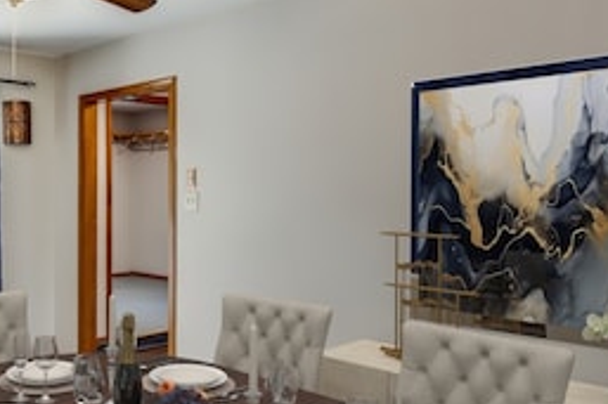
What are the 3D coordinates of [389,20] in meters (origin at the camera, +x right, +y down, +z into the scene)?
(0.36, -0.87, 3.19)

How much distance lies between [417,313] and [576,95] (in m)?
1.12

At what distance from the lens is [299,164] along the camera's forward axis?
11.4 feet

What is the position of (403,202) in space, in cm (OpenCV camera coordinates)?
(42, 0, 315)

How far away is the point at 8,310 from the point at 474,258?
6.74ft

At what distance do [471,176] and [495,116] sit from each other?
26cm

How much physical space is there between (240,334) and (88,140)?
2660 millimetres

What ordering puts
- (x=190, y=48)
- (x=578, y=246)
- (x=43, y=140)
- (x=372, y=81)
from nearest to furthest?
1. (x=578, y=246)
2. (x=372, y=81)
3. (x=190, y=48)
4. (x=43, y=140)

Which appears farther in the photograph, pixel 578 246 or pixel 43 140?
pixel 43 140

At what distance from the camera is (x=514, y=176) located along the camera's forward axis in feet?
9.42

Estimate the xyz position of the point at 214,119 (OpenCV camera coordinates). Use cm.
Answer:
(-58, -51, 386)

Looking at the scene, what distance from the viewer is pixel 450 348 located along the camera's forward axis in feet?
7.21

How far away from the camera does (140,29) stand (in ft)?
13.6

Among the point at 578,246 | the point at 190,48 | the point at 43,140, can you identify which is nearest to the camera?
the point at 578,246

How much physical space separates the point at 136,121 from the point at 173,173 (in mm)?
5223

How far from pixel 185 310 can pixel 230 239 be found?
0.62 meters

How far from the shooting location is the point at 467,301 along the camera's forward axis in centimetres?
297

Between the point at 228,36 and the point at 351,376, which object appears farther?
the point at 228,36

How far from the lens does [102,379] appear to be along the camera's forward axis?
1867mm

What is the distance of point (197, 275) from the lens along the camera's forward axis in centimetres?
396

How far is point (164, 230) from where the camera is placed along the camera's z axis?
30.4 feet

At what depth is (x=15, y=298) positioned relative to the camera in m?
2.62
